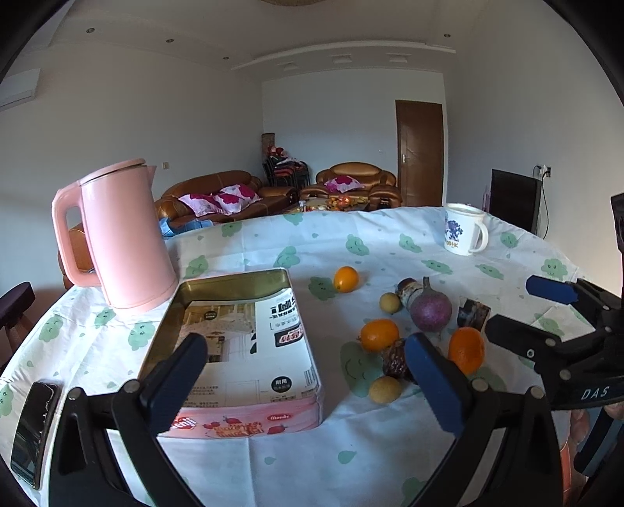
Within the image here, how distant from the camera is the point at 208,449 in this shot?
0.438 ft

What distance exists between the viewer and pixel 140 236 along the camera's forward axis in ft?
0.955

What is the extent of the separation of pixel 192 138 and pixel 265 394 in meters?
3.479

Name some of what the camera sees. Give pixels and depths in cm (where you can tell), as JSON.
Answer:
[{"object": "open pink tin box", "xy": [237, 347], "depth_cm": 24.4}, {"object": "phone", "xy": [33, 424]}, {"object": "pink kettle", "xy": [121, 238], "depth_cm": 26.5}]

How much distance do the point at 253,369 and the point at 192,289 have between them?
0.150 metres

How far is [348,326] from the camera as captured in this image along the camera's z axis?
0.270 metres

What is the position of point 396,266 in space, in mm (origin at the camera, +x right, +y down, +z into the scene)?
(159, 0, 396)

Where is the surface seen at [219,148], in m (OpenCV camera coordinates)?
(-1.340, -1.850, 3.227)

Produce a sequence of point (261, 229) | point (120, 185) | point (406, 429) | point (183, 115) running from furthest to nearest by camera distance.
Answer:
point (183, 115) > point (261, 229) > point (120, 185) > point (406, 429)

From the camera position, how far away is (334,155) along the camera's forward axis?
13.360ft

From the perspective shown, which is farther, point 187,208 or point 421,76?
point 421,76

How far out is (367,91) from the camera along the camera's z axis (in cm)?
336.1

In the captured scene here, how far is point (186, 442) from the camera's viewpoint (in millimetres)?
136

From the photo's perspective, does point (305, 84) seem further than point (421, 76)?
Yes

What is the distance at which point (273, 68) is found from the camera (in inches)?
125.06

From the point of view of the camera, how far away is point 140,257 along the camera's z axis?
11.64 inches

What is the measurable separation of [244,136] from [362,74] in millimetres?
2508

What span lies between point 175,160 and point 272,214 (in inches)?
58.66
